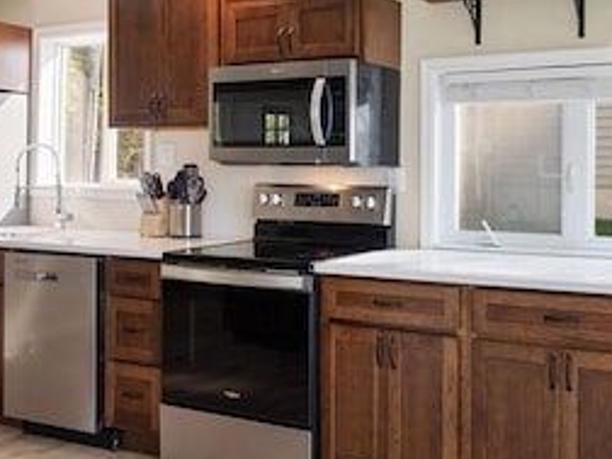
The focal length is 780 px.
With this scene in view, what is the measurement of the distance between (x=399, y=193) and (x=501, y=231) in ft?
1.69

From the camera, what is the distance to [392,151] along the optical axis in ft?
11.7

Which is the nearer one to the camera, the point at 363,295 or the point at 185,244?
the point at 363,295

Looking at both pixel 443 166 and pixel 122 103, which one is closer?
pixel 443 166

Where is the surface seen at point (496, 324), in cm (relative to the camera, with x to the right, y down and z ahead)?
(68, 34, 270)

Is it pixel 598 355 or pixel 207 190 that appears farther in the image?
pixel 207 190

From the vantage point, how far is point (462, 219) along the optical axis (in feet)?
11.6

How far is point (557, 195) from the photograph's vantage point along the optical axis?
3.24 metres

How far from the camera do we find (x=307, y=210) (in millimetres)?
3844

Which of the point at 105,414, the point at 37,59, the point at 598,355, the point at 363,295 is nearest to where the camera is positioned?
the point at 598,355

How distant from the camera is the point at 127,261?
376 centimetres

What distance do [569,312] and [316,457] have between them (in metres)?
1.19

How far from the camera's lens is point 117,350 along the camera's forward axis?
3800 millimetres

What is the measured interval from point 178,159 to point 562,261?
228 centimetres

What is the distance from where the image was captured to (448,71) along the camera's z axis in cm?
343

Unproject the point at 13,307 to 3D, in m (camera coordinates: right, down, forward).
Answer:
(-1.34, 0.35, 4.11)

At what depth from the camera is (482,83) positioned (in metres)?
3.38

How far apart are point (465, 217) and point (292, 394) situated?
43.1 inches

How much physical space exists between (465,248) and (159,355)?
142 centimetres

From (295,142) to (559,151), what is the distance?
1.18 metres

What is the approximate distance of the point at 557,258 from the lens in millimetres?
3108

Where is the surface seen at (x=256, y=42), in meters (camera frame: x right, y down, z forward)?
(-0.22, -0.88, 3.71)

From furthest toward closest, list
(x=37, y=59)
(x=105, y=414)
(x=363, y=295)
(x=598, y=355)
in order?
(x=37, y=59) → (x=105, y=414) → (x=363, y=295) → (x=598, y=355)
